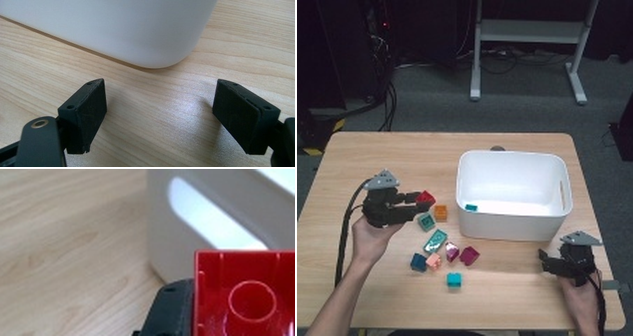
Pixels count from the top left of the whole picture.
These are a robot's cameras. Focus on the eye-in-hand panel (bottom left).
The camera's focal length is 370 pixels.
lens-to-spot at (x=212, y=216) distance	35 cm
camera distance the spot at (x=75, y=285) minus the spot at (x=186, y=296)	21 cm
camera depth of the spot at (x=294, y=288)	11 cm
depth reading for the spot at (x=132, y=284)	31 cm
the spot at (x=31, y=178) depth estimate	39 cm
